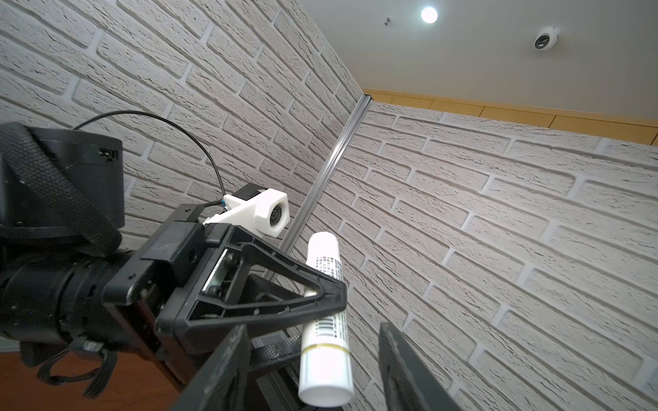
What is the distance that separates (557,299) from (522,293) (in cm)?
5.0

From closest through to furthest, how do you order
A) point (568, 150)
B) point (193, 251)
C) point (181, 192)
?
point (193, 251) → point (568, 150) → point (181, 192)

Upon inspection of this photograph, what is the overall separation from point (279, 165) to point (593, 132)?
2.556ft

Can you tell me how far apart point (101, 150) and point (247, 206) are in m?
0.100

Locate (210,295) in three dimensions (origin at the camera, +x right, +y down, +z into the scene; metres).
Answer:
(-0.063, 0.044, 0.122)

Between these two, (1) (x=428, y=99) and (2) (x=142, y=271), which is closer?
(2) (x=142, y=271)

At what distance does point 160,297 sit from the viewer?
11.6 cm

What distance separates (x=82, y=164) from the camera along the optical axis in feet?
0.437

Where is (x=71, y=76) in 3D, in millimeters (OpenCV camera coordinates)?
(-495, -230, 423)

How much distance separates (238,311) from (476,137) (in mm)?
720

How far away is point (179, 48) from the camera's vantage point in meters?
0.512

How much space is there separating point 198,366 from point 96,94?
1.954 ft

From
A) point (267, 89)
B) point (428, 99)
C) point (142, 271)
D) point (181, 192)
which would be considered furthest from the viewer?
point (428, 99)

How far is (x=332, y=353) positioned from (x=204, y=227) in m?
0.099

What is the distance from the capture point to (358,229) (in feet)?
2.623

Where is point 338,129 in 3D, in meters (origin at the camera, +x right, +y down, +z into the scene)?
(0.033, -0.269, 0.908)

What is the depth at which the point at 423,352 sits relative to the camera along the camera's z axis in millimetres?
587

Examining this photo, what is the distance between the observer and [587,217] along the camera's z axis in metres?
0.481

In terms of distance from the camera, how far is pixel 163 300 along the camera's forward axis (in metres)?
0.118

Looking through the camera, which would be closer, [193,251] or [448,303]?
[193,251]

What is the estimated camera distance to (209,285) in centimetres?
12.2

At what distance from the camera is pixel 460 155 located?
665 mm

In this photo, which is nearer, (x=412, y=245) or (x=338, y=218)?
(x=412, y=245)
